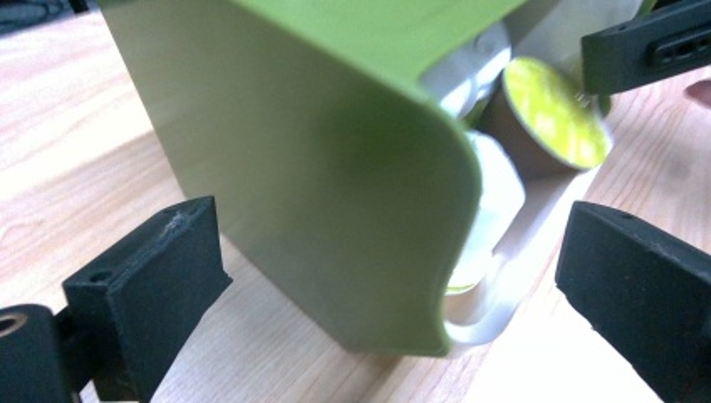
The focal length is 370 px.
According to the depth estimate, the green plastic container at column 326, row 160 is 78 mm from the camera.
